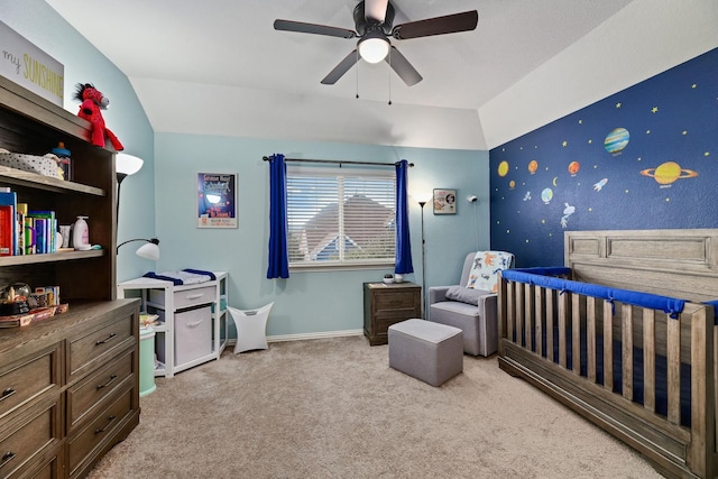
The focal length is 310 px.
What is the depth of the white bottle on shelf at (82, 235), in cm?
181.2
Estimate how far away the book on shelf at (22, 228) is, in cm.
147.1
